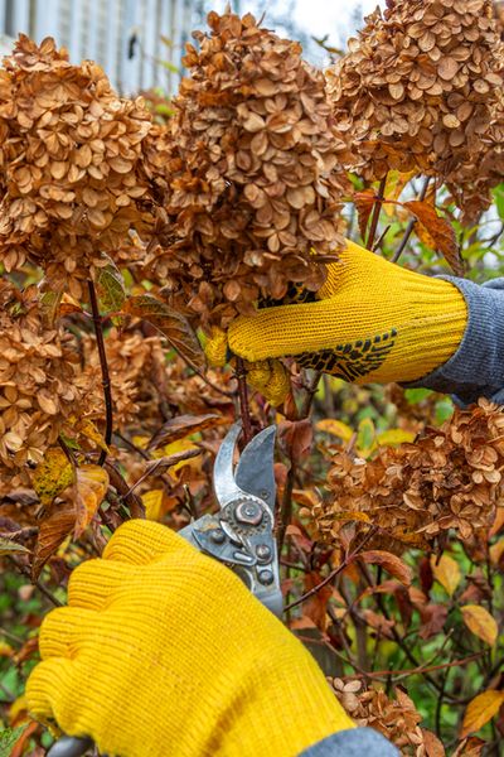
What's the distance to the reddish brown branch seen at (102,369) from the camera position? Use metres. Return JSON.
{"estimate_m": 0.867}
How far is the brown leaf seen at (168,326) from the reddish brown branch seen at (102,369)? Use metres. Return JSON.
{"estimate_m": 0.051}
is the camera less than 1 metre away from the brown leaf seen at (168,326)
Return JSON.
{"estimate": true}
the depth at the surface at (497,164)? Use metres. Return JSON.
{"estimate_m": 1.014}
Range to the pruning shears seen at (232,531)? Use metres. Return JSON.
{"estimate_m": 0.788}
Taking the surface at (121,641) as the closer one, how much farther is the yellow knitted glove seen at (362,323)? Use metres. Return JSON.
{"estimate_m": 0.123}
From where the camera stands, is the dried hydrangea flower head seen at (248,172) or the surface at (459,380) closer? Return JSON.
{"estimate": "dried hydrangea flower head seen at (248,172)"}
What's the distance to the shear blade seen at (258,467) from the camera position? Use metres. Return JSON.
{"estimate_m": 0.815}
